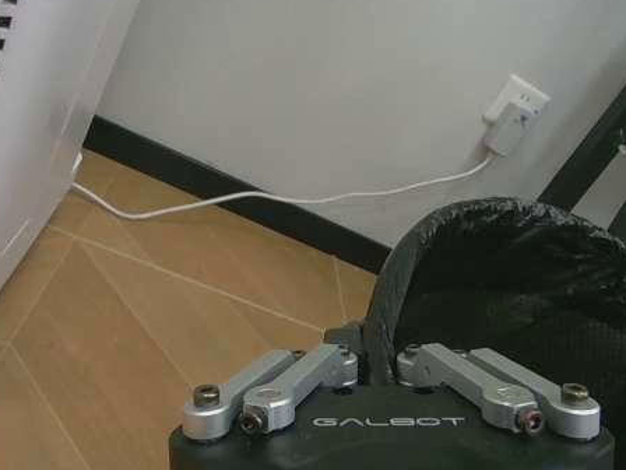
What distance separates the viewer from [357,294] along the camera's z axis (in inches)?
37.80

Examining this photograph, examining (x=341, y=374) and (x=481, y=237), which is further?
(x=481, y=237)

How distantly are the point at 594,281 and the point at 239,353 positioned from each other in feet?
1.653

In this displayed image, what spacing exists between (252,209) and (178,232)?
0.542 ft

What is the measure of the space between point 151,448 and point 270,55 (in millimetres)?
581

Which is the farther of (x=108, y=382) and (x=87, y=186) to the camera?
(x=87, y=186)

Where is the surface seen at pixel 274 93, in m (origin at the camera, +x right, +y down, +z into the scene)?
(-0.061, -0.228, 0.880)

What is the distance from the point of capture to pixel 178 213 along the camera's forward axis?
88.6cm

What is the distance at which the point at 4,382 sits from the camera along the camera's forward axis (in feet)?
1.685

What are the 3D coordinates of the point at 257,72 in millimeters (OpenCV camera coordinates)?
(-86, -256, 862)

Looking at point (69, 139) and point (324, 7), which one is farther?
point (324, 7)

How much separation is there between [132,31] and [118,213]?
0.273 metres

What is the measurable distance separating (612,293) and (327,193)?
0.724 meters

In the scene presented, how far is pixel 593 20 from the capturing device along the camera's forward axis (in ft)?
2.759

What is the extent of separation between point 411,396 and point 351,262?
2.928ft

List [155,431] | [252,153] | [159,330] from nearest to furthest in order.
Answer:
[155,431] → [159,330] → [252,153]

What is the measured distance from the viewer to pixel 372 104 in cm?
89.6

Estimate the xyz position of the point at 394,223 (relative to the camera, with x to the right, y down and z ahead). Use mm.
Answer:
(151, -23, 1010)

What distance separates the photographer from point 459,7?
82.4 centimetres

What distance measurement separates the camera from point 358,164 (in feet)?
3.111

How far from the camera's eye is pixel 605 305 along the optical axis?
27.1cm

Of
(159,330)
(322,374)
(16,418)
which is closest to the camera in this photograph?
(322,374)

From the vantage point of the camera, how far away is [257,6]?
2.666 ft
